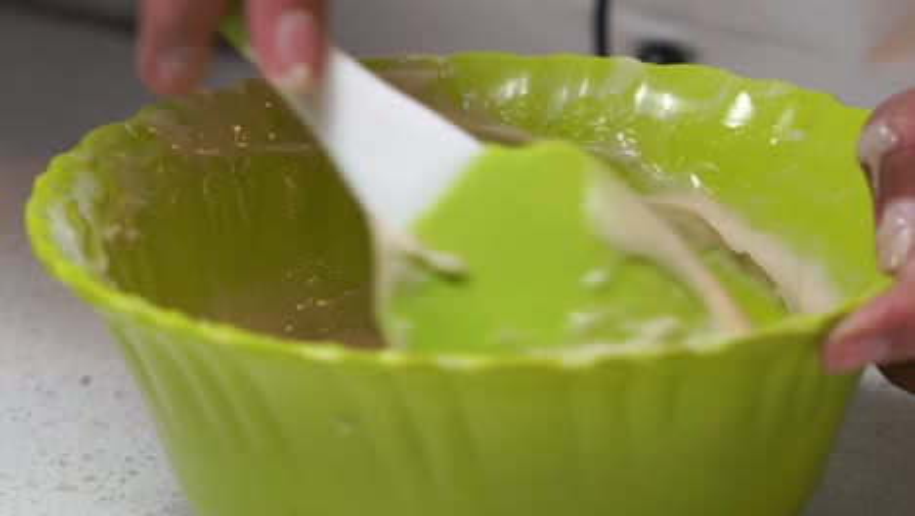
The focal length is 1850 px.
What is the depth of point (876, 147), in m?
0.626
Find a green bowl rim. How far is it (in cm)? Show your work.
Location: (343, 352)
Edges: (38, 253), (847, 311)
Size in the image = √((847 − 38)² + (311 − 253)²) = 811 px
True size ≈ 23.3 cm
Distance from the camera = focal length × true size ÷ size in the image = 1850 × 23.3 ÷ 811 = 53.2 cm
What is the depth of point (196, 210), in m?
0.711
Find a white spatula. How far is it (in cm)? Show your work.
Location: (376, 137)
Edges: (225, 24), (444, 190)
Size in the image = √((444 − 225)² + (190 − 24)²) = 275 px
True size ≈ 9.0 cm
Distance from the camera = focal length × true size ÷ size in the image = 1850 × 9.0 ÷ 275 = 60.5 cm
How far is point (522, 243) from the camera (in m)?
0.569
